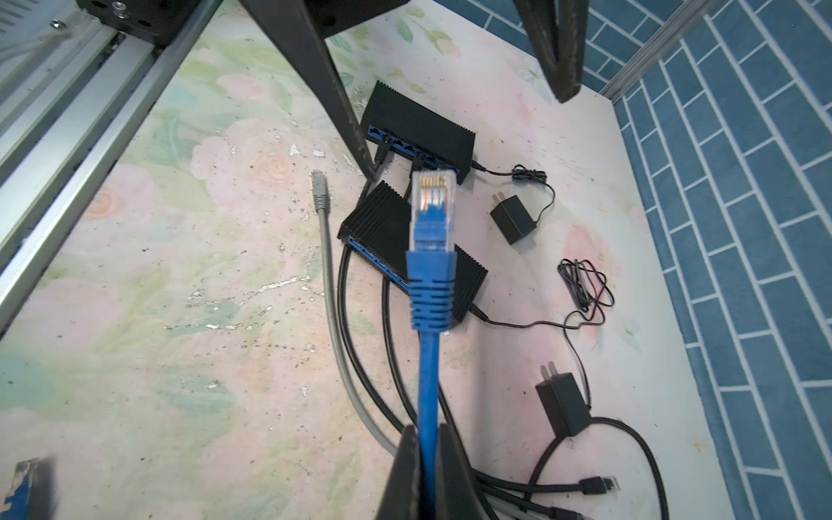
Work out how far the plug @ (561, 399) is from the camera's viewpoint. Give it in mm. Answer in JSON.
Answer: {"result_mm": 293}
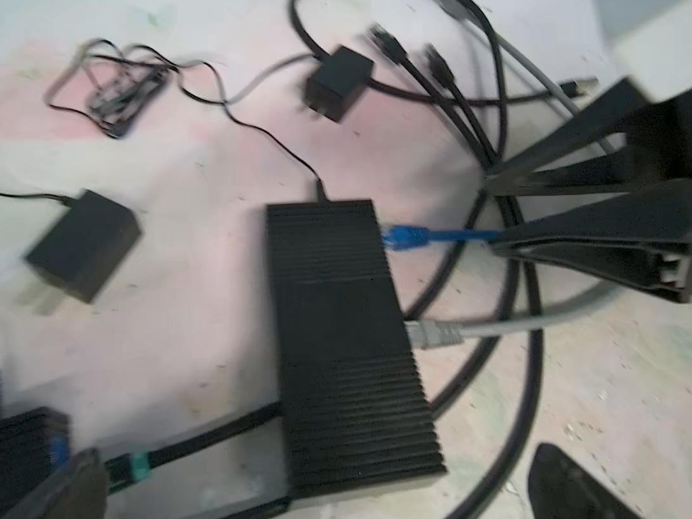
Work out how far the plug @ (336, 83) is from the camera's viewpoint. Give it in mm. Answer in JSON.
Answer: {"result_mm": 315}
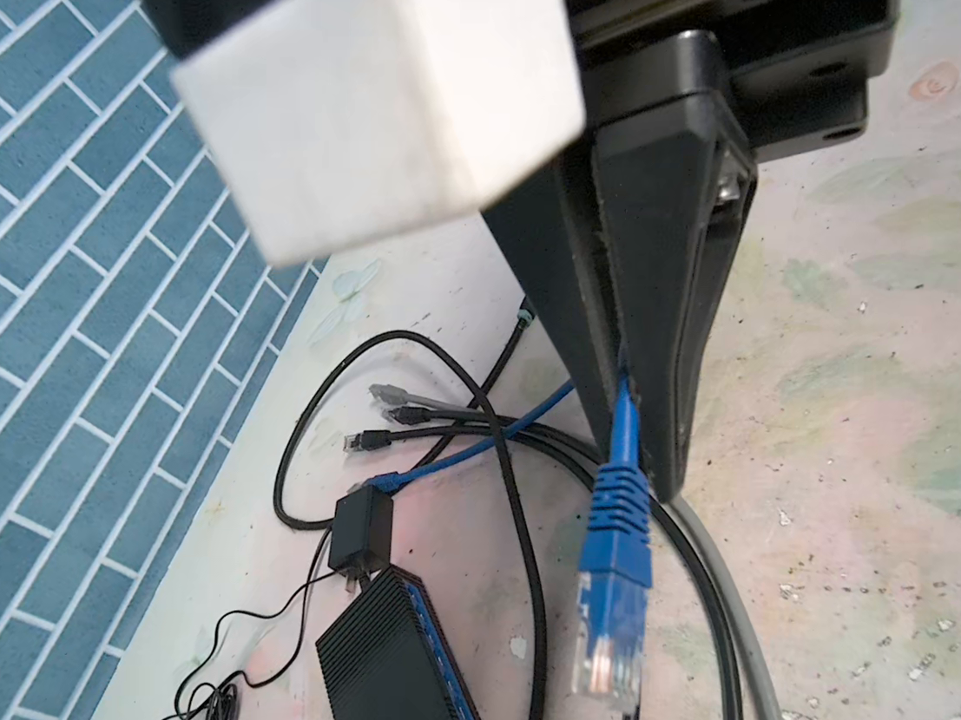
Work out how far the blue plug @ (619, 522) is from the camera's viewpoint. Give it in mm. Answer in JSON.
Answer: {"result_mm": 114}
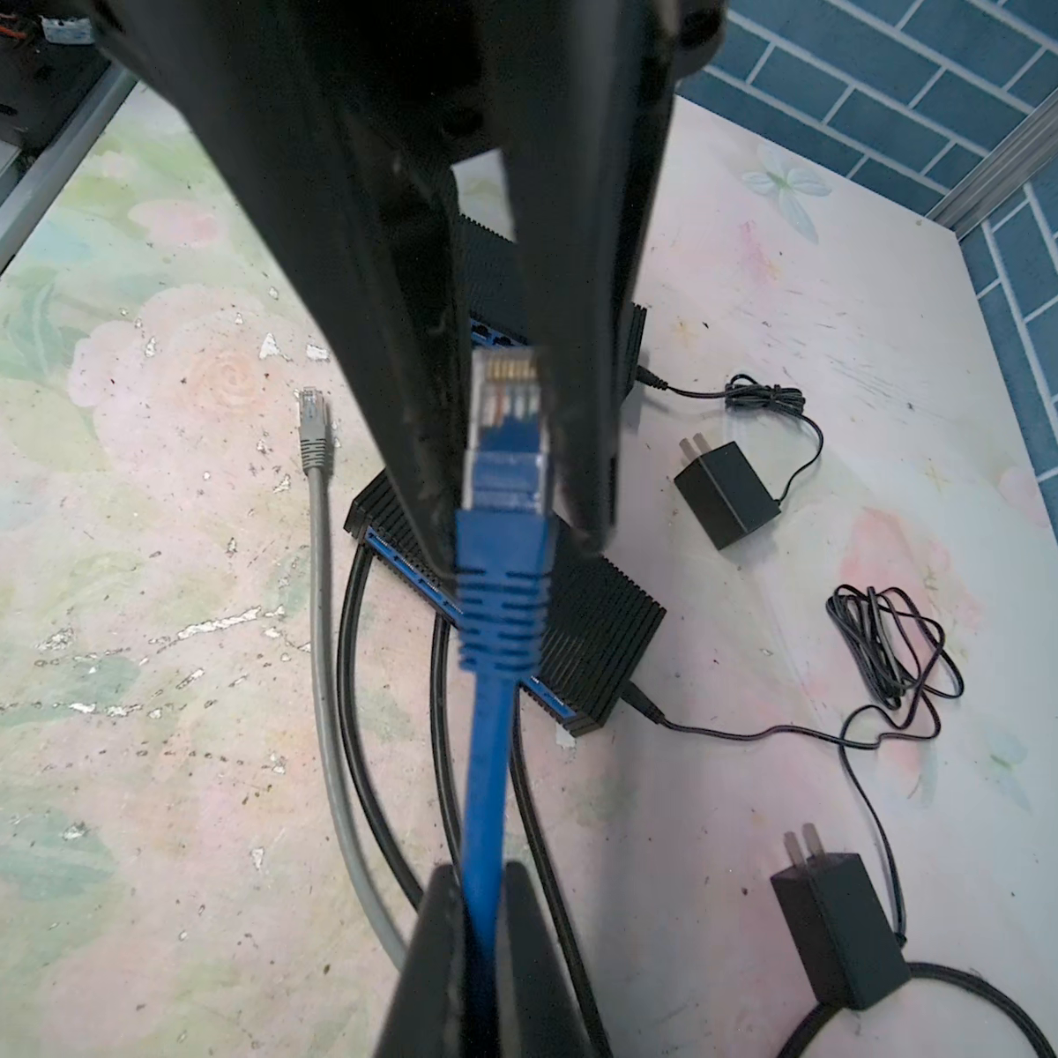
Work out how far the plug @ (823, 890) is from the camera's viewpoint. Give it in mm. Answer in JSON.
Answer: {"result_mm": 262}
